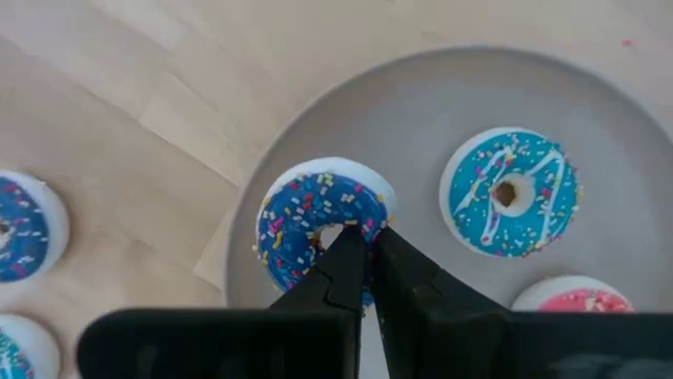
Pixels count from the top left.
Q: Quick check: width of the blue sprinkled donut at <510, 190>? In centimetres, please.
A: 5
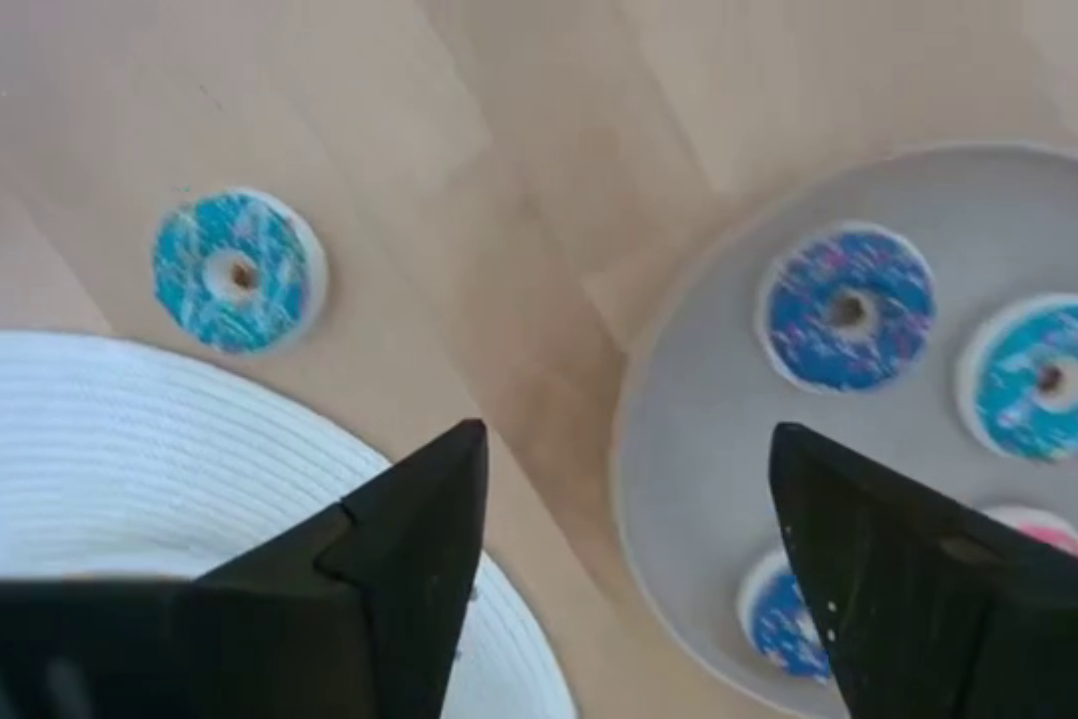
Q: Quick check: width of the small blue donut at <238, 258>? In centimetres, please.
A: 5
